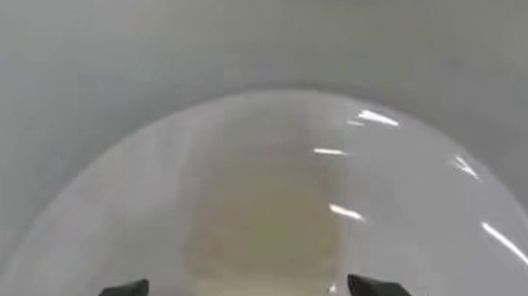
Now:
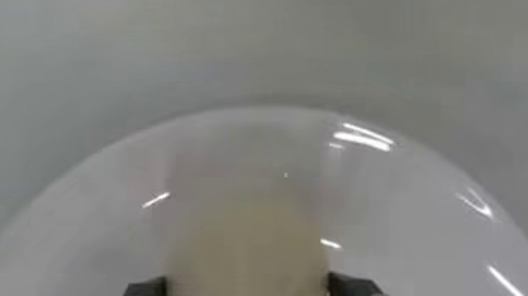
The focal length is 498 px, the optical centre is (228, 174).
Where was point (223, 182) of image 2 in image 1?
[245, 160]
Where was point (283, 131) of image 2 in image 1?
[300, 113]
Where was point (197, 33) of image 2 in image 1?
[220, 25]
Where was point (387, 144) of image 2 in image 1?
[394, 125]
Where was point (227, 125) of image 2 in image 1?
[249, 107]
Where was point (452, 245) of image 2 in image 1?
[454, 217]
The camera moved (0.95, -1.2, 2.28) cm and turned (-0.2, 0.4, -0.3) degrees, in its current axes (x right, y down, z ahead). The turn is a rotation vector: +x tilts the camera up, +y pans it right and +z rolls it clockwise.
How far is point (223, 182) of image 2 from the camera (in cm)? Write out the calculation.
Match in image 1: (245, 160)
Lens distortion: small
Corrected for the turn = (245, 160) rotated by (0.2, -0.4, 0.3) degrees = (242, 158)
Parallax in y = 158 - 182 = -24 px
Pixels from centre = 158 - 174 = -16 px
Depth = (focal length · move down - pixels from centre · move ahead) / parallax = (498 · (-1.2) - (-16) · 2.28) / (-24) = (-597.6 - (-36.48)) / (-24) = -561.12 / (-24) = 23.4 cm
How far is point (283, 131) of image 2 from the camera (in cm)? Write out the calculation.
Match in image 1: (300, 113)
Lens distortion: small
Corrected for the turn = (300, 113) rotated by (0.2, -0.4, 0.3) degrees = (297, 112)
Parallax in y = 112 - 131 = -19 px
Pixels from centre = 112 - 174 = -62 px
Depth = (focal length · move down - pixels from centre · move ahead) / parallax = (498 · (-1.2) - (-62) · 2.28) / (-19) = (-597.6 - (-141.36)) / (-19) = -456.24 / (-19) = 24.0 cm
